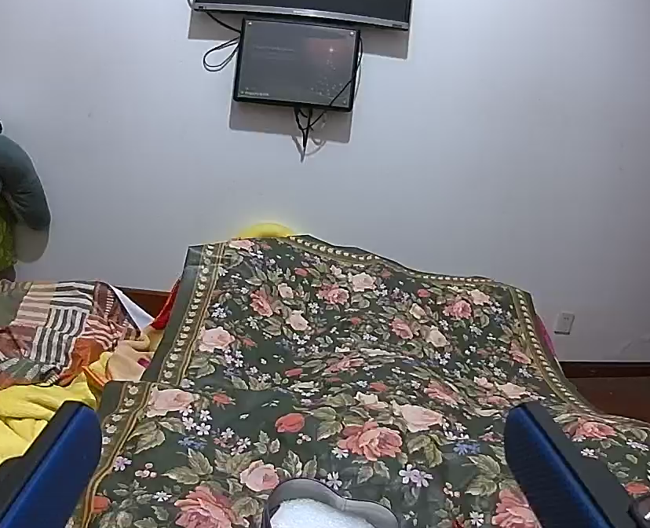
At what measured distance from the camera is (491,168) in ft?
5.619

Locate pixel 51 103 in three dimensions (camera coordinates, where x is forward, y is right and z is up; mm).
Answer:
(1540, -1026, 613)

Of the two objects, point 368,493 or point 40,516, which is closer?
point 40,516

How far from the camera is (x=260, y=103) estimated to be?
5.119 ft

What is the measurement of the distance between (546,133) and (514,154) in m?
0.168

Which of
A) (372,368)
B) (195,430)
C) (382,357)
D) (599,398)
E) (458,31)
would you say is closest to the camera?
(195,430)

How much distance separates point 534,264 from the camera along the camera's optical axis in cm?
182.5

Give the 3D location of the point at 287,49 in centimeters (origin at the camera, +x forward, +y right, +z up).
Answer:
(149.4, -11.9, 71.6)

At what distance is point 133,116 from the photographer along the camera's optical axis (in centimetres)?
158.7

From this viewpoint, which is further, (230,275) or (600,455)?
(230,275)

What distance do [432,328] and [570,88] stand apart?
135.0 centimetres

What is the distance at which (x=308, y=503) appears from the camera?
34.1 centimetres

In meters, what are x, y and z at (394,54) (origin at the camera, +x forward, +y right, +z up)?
(1.587, 0.251, 0.741)

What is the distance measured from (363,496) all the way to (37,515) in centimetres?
34.9

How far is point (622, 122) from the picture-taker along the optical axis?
66.36 inches

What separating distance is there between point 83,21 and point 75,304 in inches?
44.33

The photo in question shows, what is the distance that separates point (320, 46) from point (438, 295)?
3.181 feet

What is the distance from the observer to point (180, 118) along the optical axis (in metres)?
1.603

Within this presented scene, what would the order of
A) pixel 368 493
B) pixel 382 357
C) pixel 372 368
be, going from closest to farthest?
pixel 368 493 < pixel 372 368 < pixel 382 357

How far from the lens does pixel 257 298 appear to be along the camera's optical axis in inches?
32.95

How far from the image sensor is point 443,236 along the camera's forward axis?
1774mm

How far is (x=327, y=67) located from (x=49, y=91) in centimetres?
104.7

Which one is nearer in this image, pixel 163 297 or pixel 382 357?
pixel 382 357
